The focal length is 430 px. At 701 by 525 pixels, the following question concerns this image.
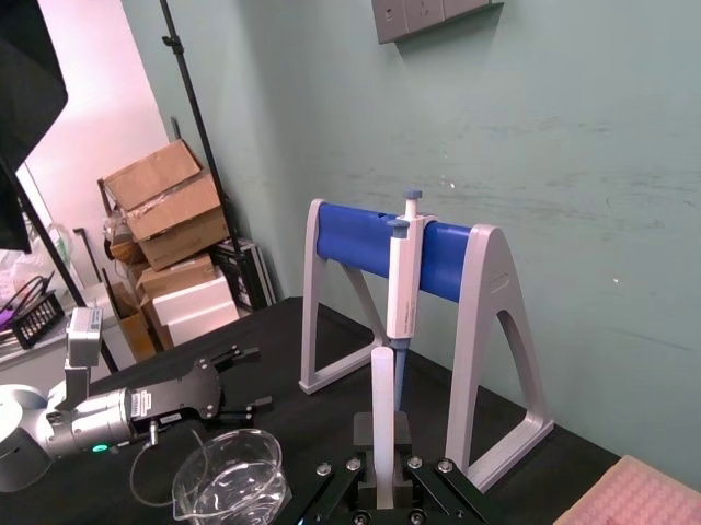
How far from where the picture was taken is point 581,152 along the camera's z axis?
634 mm

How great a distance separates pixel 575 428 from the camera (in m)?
0.834

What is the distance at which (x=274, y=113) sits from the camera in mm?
1343

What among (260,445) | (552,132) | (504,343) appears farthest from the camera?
(504,343)

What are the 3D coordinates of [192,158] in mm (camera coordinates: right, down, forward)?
(-673, -462, 1778)

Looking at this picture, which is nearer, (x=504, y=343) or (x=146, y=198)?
(x=504, y=343)

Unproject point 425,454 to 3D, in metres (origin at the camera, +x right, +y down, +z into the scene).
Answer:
(0.081, 0.213, 0.494)

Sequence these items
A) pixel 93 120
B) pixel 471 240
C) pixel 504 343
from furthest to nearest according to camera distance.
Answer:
pixel 93 120 → pixel 504 343 → pixel 471 240

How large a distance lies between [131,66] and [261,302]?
1.526 metres

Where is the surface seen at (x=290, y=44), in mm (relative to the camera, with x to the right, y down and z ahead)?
(-169, -597, 1133)

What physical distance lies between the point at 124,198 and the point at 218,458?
1.567 metres

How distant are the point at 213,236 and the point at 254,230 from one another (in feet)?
0.640

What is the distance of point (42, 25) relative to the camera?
1.073 metres

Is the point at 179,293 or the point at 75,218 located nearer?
the point at 179,293

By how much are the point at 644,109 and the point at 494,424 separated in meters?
0.446

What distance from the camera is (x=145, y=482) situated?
52.7cm

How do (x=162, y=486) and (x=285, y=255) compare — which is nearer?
(x=162, y=486)

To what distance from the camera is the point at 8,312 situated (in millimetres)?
1161

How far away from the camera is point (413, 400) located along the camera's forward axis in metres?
0.582

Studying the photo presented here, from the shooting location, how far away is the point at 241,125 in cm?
157.6

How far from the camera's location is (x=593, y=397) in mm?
774

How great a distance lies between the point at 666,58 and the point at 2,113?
1.304 meters

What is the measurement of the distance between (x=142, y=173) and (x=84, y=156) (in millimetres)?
850
